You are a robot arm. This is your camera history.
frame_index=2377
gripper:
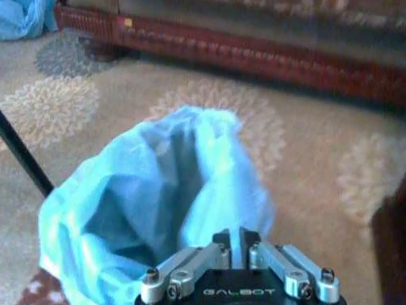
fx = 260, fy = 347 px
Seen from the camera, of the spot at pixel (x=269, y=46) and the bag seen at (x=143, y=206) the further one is the spot at pixel (x=269, y=46).
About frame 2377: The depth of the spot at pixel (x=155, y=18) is 91.1 cm.
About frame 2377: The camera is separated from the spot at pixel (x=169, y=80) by 100.3 cm.
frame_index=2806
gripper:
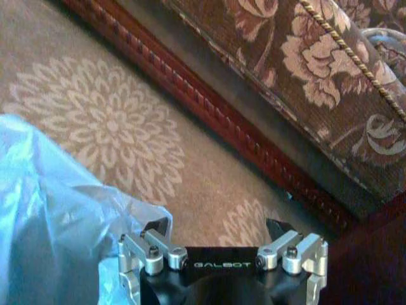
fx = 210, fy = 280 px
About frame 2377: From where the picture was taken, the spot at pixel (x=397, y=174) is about 71.2 cm away.
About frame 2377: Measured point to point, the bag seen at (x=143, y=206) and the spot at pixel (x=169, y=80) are 70.6 cm apart.
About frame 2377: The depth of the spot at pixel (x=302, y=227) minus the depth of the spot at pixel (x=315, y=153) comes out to -15.1 cm.
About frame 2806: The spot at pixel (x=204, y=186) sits 65.7 cm from the camera.
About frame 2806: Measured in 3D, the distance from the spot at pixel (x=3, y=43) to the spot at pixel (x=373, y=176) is 102.3 cm.
